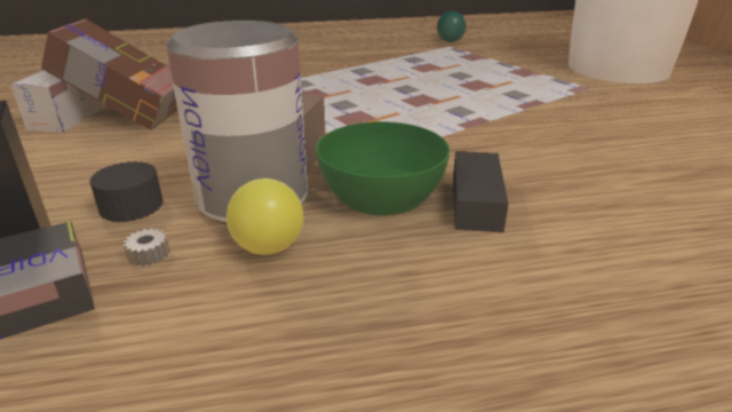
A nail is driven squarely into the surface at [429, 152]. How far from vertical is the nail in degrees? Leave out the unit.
72
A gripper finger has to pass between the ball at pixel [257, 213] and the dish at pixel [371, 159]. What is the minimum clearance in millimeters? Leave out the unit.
30
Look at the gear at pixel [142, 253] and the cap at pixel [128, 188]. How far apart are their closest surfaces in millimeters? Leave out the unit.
31
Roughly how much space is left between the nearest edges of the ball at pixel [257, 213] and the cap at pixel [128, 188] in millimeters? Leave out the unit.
68
